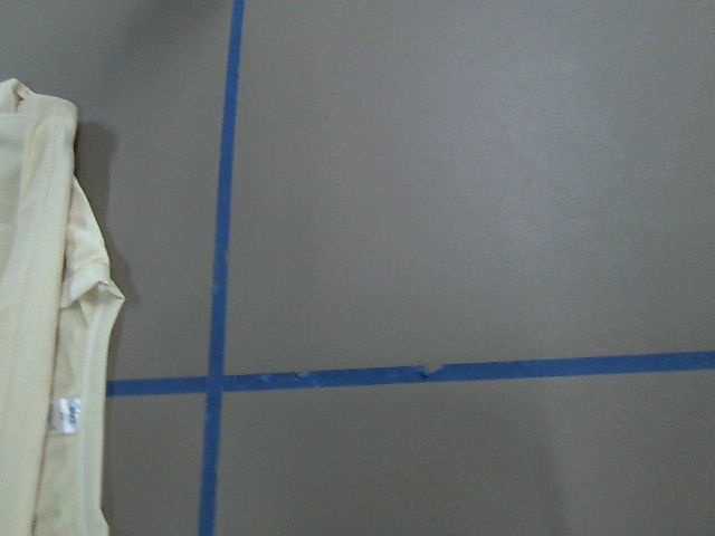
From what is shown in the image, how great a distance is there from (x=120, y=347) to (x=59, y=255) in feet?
0.289

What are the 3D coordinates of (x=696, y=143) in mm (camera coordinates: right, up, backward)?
(215, 78, -328)

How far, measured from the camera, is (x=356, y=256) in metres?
0.332

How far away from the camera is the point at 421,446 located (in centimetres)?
28.6

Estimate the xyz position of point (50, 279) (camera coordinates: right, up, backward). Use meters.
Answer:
(-0.212, -0.009, -0.356)

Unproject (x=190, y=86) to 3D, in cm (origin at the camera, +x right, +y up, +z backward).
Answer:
(-13.1, 14.0, -40.3)

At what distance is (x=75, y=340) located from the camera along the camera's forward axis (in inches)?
13.23

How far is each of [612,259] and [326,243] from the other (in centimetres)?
17.6

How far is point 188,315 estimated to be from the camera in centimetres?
33.3

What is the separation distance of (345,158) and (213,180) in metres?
0.096

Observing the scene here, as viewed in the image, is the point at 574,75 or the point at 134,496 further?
the point at 574,75

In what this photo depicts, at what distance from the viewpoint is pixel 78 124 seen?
0.407 metres

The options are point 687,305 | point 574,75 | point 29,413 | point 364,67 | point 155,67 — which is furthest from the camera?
point 155,67

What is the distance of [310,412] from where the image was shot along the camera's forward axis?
0.300m

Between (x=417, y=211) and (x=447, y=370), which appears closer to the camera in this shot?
(x=447, y=370)

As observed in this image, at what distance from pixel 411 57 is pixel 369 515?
0.309 metres

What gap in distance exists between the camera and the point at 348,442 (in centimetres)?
29.1

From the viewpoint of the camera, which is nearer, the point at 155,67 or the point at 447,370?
the point at 447,370

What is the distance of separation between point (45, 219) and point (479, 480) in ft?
1.103

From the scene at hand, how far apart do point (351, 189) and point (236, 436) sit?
0.172 m

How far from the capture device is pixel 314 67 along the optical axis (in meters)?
0.392

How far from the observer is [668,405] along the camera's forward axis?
277 mm

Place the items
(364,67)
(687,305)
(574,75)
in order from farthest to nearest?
(364,67)
(574,75)
(687,305)
